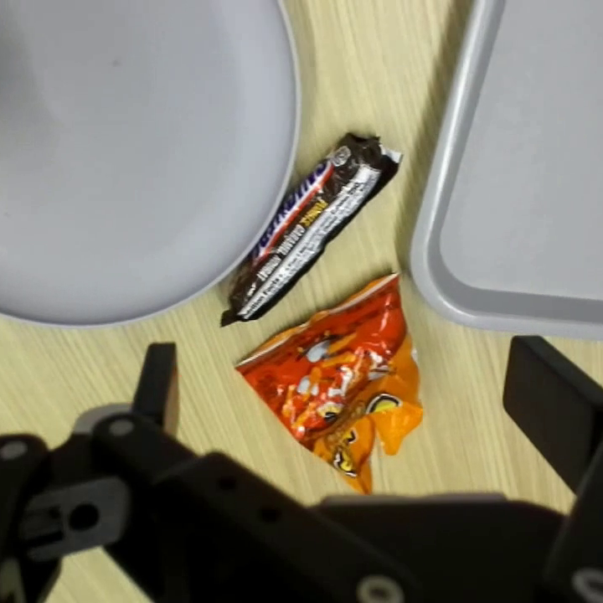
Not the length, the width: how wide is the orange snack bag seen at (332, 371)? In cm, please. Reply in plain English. To fit around the orange snack bag seen at (332, 371), the fingers should spread 9.3 cm.
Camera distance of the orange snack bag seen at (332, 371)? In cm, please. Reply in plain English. From where the picture was taken, the orange snack bag seen at (332, 371) is about 36.6 cm away.
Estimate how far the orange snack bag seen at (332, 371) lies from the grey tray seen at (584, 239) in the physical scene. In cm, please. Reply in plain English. The distance from the grey tray seen at (584, 239) to the orange snack bag seen at (332, 371) is 16.7 cm.
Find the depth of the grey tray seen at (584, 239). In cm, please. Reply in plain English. The z-distance from the camera to the grey tray seen at (584, 239) is 36.0 cm.
